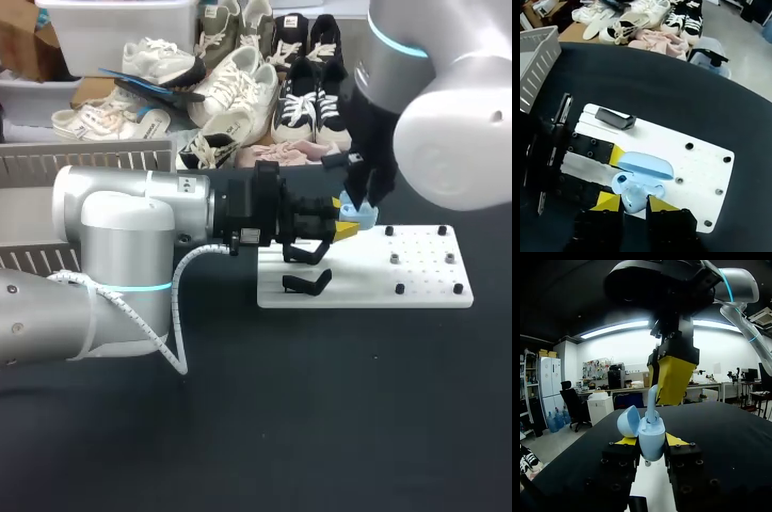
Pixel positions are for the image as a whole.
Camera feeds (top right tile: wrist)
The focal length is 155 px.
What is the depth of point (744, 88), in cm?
29.6
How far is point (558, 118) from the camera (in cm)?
14.1
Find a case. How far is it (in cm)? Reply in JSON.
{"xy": [643, 168], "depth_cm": 12.1}
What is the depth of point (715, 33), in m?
1.353
